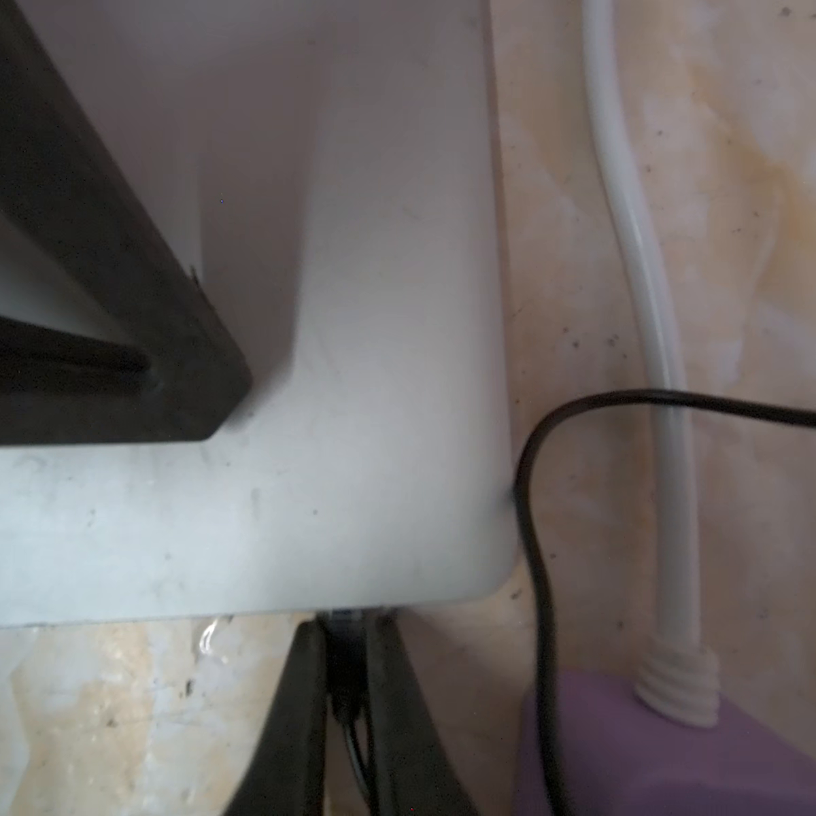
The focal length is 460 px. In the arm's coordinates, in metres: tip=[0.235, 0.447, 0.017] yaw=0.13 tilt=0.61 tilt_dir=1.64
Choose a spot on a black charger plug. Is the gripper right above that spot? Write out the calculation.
Black charger plug: pixel (346, 666)
Where the gripper would land: (344, 662)
Gap right in the picture ≈ 0.001 m
Gap up in the picture ≈ -0.001 m
Picture right, in the arm's axes = (cos(yaw), sin(yaw)) = (cos(0.13), sin(0.13)) = (0.992, 0.130)
Picture up, in the arm's axes = (-sin(yaw), cos(yaw)) = (-0.130, 0.992)
Move = gap right * picture right + gap up * picture up = 0.001 * (0.992, 0.130) + (-0.001) * (-0.130, 0.992) = (0.001, -0.001) m
Target = tip + move = (0.235, 0.447) + (0.001, -0.001) = (0.236, 0.446) m
Length of the move = sqrt(0.001^2 + (-0.001)^2) = 0.001 m
Lined up (within 0.02 m)? 0.001 < 0.02, so yes
